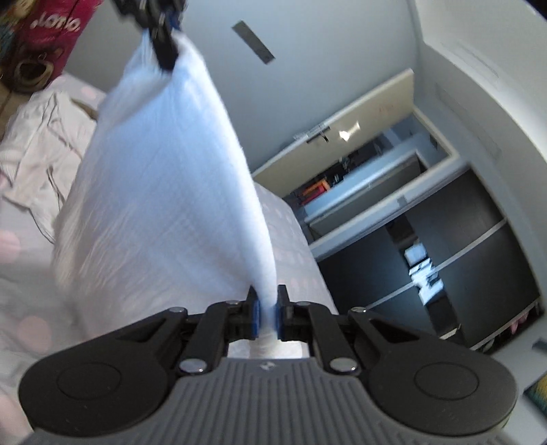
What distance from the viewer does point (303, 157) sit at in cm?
241.3

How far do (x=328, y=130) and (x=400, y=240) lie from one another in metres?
1.249

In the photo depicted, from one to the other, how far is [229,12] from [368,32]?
1.117 meters

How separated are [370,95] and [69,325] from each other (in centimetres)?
244.5

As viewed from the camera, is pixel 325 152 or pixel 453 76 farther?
pixel 325 152

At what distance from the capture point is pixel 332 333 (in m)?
0.075

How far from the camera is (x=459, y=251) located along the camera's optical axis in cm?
192.6

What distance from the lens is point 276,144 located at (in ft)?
7.451

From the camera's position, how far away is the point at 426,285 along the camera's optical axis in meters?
2.044

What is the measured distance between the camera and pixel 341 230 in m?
2.562

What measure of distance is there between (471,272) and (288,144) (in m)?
2.125

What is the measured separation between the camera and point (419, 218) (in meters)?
2.215

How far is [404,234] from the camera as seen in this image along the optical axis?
2.271m

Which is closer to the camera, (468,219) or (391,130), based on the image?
(468,219)

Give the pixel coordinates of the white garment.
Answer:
(164, 192)

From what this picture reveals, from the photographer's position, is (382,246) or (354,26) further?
(382,246)

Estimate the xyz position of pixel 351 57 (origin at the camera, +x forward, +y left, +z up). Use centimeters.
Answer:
(168.0, -65.7, 141.8)

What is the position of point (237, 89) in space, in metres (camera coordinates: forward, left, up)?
(1.699, 0.246, 1.050)

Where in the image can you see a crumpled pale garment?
[38, 151]
